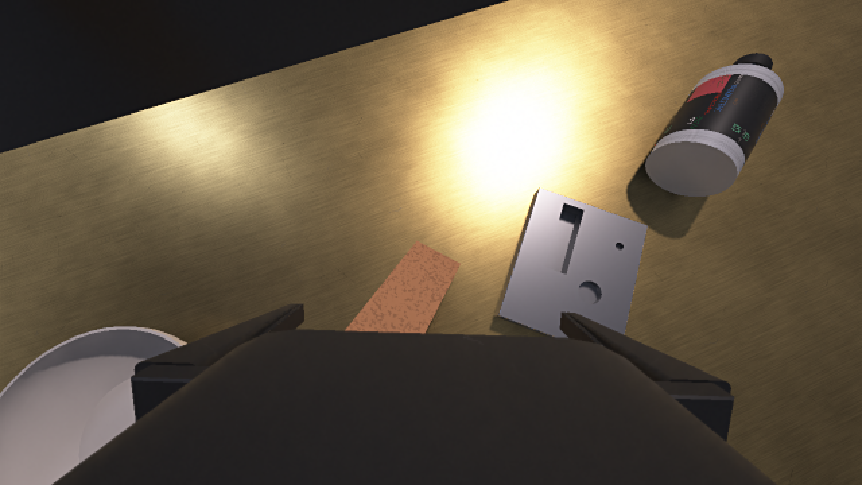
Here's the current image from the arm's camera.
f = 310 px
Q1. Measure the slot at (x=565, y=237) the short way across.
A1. 1.9 cm.

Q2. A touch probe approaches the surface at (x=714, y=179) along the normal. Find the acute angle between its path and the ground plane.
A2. 0°.

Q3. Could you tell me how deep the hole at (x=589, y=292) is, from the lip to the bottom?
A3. 0.6 cm.

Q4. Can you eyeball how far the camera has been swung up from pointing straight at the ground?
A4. 15°.

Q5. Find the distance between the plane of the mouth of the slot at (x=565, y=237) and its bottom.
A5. 1.4 cm.

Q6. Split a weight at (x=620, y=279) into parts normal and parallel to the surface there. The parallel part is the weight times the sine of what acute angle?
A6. 0°.

